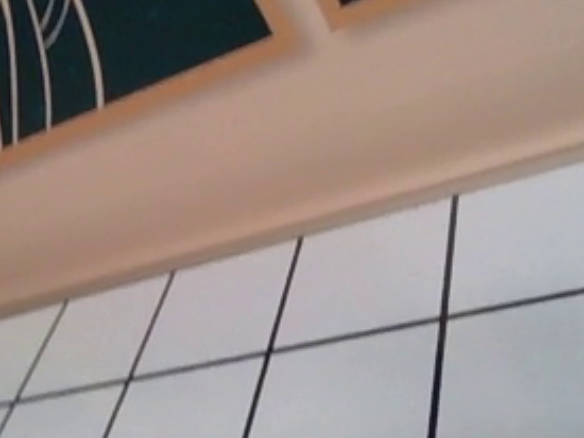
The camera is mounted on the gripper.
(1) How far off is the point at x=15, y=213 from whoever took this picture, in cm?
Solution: 63 cm, roughly.
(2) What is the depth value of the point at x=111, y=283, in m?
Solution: Depth: 0.61 m.
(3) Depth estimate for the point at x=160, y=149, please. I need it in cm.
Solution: Maybe 57 cm.
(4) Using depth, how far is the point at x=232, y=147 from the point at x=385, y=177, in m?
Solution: roughly 0.10 m
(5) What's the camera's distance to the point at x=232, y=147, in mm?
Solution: The point at x=232, y=147 sits about 553 mm away.
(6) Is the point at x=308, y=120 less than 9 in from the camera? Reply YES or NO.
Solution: NO
